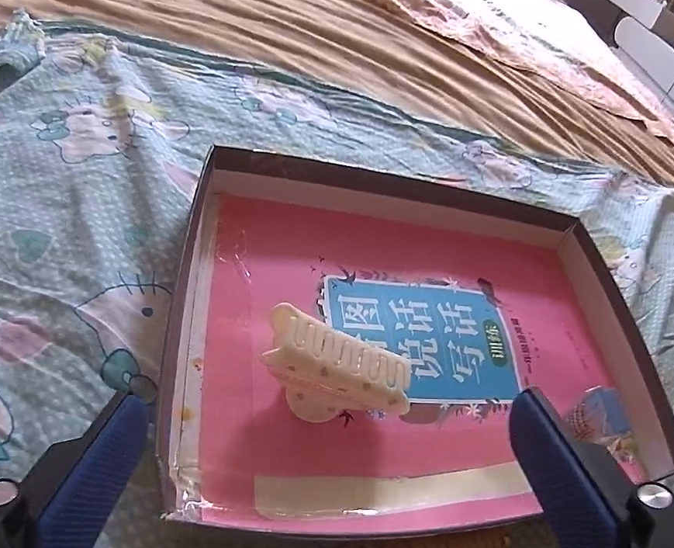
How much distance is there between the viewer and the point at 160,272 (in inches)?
10.00

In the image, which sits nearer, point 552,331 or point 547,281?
point 552,331

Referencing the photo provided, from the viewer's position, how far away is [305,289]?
0.28m

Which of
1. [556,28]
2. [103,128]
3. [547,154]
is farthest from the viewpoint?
[556,28]

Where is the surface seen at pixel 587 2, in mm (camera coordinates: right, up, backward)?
(1420, 1514, -2102)

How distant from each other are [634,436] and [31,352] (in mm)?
375

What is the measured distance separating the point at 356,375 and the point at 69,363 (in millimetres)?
138

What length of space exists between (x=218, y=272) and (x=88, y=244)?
3.13 inches

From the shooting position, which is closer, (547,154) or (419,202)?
(419,202)

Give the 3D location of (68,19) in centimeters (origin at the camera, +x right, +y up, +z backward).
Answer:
(-30.4, 29.0, -42.6)

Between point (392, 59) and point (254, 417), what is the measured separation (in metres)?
0.48

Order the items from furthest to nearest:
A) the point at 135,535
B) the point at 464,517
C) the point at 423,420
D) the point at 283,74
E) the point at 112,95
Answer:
1. the point at 283,74
2. the point at 112,95
3. the point at 423,420
4. the point at 464,517
5. the point at 135,535

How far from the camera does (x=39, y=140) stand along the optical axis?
30.1 centimetres

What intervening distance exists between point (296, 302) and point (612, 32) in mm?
2526

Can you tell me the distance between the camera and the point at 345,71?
1.641 feet

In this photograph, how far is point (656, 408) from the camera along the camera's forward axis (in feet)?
0.86

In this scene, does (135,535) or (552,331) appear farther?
(552,331)

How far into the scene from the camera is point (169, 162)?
0.32m

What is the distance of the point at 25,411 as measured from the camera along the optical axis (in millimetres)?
180

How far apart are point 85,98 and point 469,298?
0.34 metres

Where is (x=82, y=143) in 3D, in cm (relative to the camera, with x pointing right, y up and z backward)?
(-18.8, 9.7, -30.9)

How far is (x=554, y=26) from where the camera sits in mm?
1061

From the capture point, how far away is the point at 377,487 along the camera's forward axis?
21.2cm
